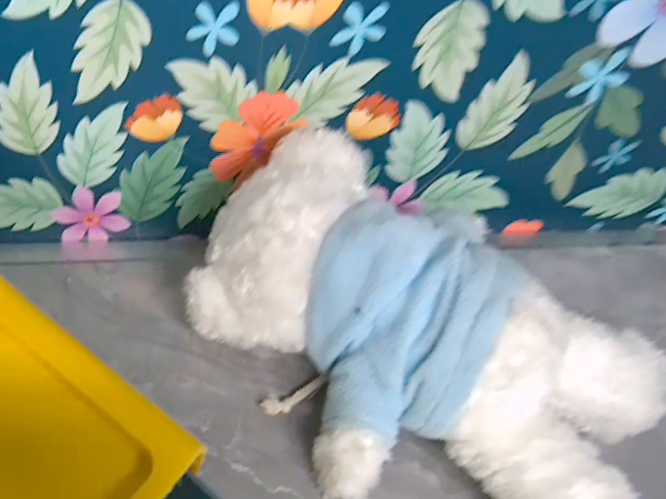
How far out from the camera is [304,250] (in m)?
0.417

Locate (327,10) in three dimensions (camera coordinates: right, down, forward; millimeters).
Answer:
(-10, -138, 451)

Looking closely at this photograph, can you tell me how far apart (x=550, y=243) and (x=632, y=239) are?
75 millimetres

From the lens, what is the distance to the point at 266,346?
44.9cm

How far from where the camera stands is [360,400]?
16.38 inches

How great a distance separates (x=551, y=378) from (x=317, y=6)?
25.1cm

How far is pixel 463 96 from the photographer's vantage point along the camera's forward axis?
538 mm

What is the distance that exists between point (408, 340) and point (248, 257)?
0.344ft

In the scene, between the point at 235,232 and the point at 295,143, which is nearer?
the point at 235,232

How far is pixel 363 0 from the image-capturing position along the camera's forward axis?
455 mm

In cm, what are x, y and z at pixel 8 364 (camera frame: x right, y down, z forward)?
(-9.0, 2.9, 16.6)

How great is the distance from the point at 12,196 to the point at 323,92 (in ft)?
0.767

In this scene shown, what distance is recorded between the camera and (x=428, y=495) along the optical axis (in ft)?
1.474

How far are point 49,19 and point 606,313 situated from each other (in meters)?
0.474

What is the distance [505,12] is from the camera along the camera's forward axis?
0.499 meters

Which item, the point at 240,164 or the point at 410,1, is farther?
the point at 240,164

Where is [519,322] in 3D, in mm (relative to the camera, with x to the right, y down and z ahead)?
(97, 41, 418)

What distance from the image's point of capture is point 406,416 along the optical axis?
0.425 meters

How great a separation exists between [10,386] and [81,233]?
1.171 feet

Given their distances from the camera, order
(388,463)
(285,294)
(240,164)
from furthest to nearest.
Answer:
(240,164) > (388,463) > (285,294)

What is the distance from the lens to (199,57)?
438 millimetres

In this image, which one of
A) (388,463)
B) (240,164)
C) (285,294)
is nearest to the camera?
(285,294)

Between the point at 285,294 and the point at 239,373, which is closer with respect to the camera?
the point at 285,294
